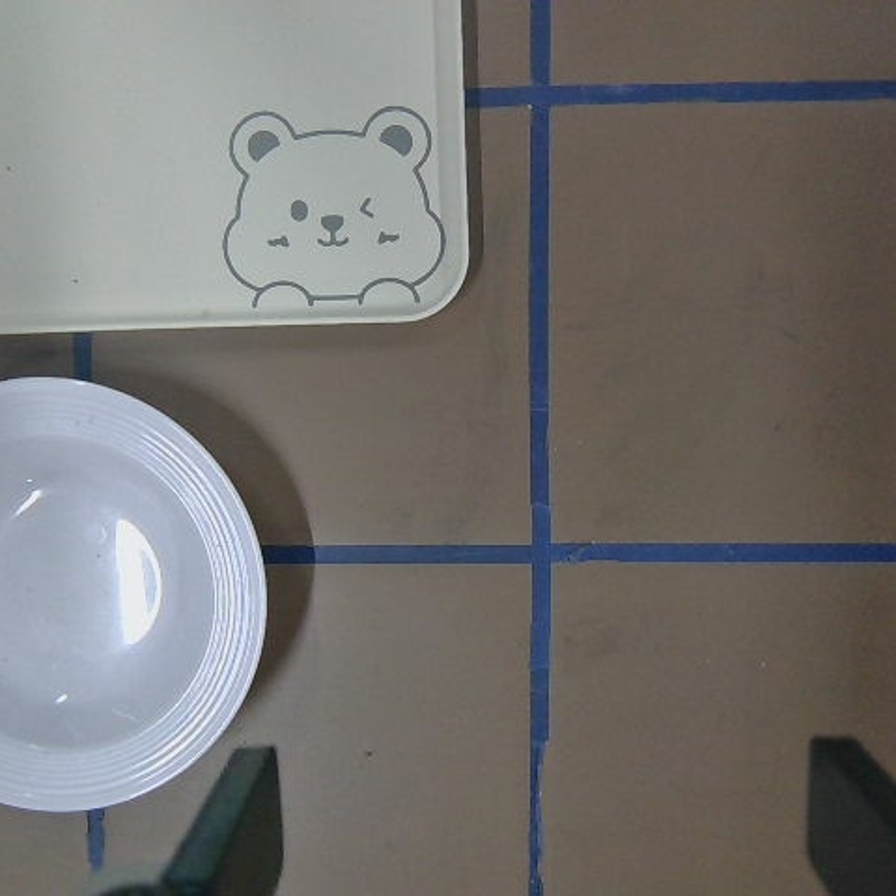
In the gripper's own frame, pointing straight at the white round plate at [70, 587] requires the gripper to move down.
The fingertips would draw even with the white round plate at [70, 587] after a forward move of 0.301 metres.
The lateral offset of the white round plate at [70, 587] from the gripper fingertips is 0.230 metres left.
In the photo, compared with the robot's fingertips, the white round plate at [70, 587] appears higher.
